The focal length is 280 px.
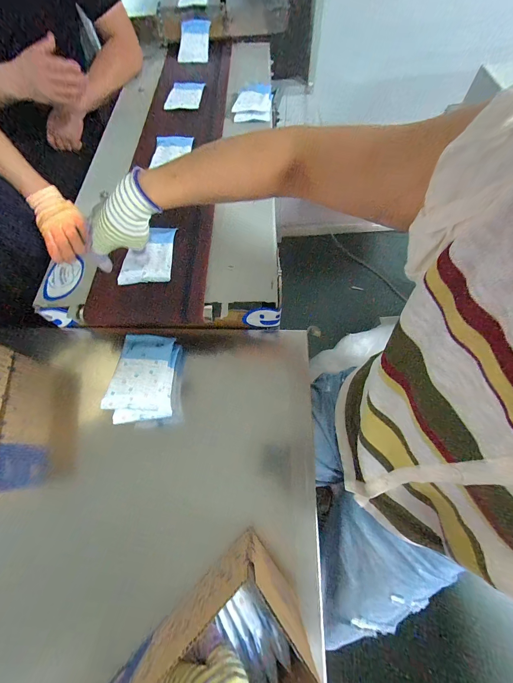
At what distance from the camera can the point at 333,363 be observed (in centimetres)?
68.4

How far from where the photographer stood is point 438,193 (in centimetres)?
20.3

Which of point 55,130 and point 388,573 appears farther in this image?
point 55,130

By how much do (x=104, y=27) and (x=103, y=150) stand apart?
33.0 cm

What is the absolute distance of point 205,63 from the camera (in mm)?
815

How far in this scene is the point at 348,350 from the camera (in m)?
0.701

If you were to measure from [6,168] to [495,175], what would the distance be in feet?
2.312

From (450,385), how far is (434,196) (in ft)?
0.516

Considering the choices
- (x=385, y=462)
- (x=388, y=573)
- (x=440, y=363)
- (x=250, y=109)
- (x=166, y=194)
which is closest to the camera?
(x=440, y=363)

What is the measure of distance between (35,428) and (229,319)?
1.433 ft

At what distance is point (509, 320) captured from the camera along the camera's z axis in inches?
7.59

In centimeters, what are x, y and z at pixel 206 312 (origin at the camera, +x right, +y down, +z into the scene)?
(-8.3, -4.9, 45.9)

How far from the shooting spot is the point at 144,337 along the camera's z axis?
480 millimetres

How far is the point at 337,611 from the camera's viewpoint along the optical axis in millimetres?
512

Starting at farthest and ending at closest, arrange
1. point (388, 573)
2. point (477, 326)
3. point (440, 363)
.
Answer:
point (388, 573) → point (440, 363) → point (477, 326)

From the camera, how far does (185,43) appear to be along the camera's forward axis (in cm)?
81.9

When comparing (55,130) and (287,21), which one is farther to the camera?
(287,21)

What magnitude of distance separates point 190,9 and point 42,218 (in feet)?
2.761

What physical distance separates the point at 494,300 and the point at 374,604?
0.574 m

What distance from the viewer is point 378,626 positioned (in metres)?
0.489

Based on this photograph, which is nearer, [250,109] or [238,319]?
[238,319]

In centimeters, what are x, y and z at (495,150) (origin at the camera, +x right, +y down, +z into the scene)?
(14.8, -11.8, 17.0)

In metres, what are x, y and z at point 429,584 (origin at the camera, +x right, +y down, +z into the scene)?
(0.283, 0.398, 0.450)
